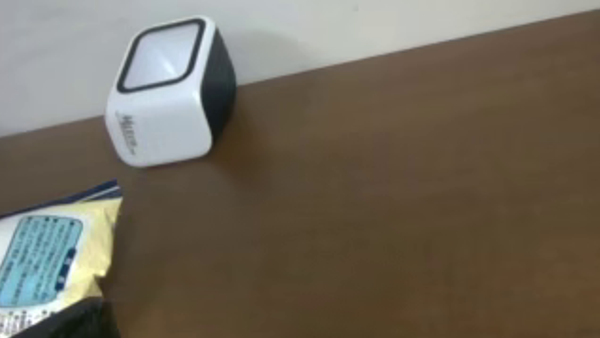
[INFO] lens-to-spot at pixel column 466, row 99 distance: 49.7cm
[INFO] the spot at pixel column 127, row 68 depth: 58.3cm
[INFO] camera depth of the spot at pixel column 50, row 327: 9.0cm
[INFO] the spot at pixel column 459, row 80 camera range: 53.0cm
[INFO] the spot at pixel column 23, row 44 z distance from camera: 69.0cm
